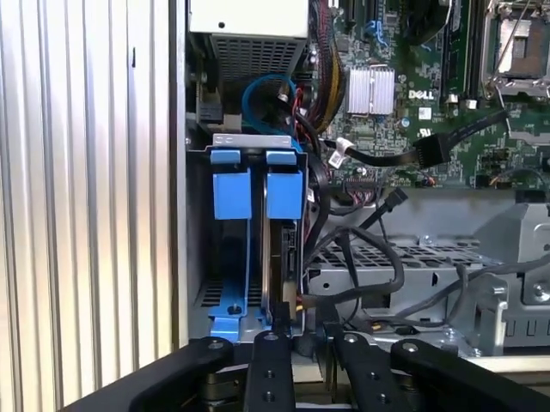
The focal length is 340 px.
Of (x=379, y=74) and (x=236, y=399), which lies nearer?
(x=236, y=399)

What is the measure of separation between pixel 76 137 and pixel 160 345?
22.8cm

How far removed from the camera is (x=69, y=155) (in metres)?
0.33

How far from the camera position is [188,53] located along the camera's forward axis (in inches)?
7.06

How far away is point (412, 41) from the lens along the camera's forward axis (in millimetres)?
298

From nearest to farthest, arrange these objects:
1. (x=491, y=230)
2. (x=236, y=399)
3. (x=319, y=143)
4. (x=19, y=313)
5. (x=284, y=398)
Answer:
(x=284, y=398) < (x=236, y=399) < (x=319, y=143) < (x=491, y=230) < (x=19, y=313)

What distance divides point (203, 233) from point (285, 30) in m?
0.17

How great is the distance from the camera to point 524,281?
276mm

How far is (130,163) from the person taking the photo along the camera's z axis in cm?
33.6

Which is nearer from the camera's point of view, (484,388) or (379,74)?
(484,388)

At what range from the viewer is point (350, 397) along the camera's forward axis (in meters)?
0.09

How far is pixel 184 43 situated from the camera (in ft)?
0.56

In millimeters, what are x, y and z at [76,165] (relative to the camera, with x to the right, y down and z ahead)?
(-195, -44, 330)

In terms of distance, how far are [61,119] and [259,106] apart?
0.20 m

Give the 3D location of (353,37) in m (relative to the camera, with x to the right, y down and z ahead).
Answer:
(0.074, -0.164, 0.320)

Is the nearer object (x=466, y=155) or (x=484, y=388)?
(x=484, y=388)

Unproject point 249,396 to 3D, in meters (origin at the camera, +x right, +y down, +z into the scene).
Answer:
(-0.006, 0.045, 0.081)

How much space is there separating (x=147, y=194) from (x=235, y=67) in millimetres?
174

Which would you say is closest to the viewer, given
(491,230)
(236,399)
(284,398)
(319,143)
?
(284,398)

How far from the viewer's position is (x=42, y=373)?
0.35m

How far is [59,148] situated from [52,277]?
130 mm

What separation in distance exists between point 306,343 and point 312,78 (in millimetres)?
230

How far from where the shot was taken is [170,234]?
0.593 feet
